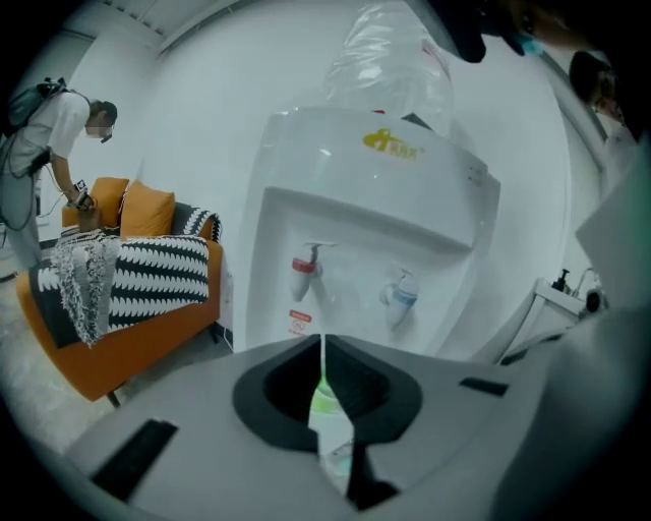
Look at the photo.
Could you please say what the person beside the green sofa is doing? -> The sofa is actually orange rather than green, and the person beside it is leaning over with an arm reaching down towards it.
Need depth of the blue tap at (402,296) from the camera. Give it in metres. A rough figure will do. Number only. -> 0.14
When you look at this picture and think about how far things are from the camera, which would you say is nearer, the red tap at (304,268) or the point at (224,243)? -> red tap at (304,268)
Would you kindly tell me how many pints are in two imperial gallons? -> Sixteen pints
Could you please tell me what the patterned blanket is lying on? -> The patterned blanket is draped over the orange sofa.
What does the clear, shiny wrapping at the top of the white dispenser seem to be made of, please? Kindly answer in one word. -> Plastic
